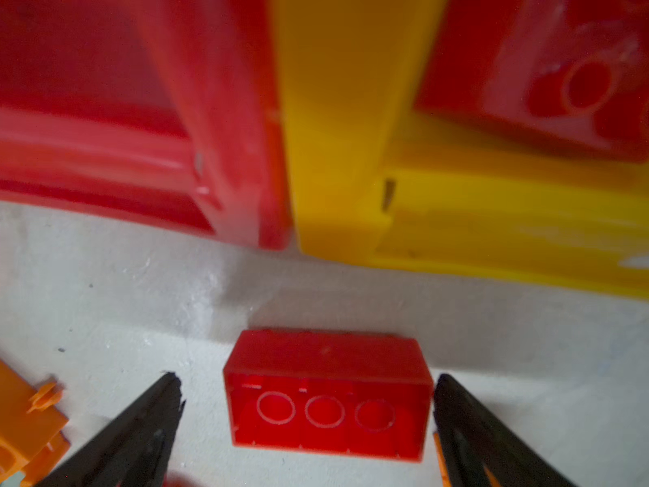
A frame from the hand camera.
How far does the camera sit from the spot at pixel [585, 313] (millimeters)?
about 101 mm
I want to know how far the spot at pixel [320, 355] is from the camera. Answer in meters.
about 0.093 m
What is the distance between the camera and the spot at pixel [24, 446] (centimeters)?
about 11.4 cm
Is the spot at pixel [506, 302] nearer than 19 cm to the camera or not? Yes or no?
yes
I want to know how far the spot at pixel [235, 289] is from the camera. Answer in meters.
about 0.103 m
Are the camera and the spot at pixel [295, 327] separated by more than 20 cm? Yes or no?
no
